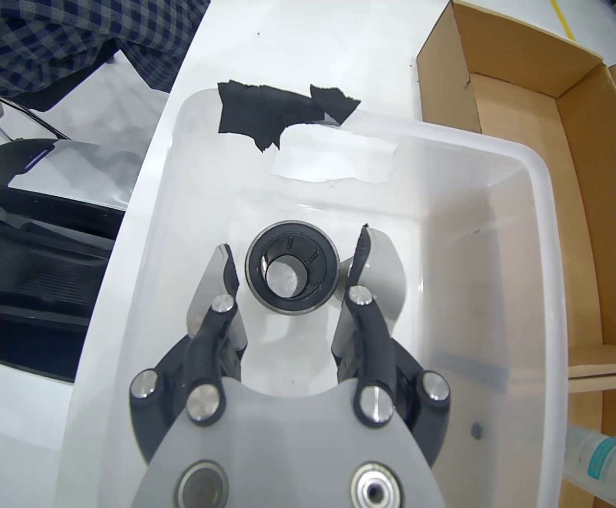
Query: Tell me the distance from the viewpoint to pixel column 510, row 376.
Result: roughly 113mm
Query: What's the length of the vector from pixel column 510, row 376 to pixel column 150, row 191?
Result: roughly 282mm
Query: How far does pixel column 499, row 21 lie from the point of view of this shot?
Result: roughly 192mm
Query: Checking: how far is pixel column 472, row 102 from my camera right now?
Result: roughly 158mm
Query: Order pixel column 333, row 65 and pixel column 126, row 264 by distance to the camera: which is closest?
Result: pixel column 126, row 264
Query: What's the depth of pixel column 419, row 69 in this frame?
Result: roughly 241mm
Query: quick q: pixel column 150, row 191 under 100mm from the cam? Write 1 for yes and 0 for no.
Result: 0
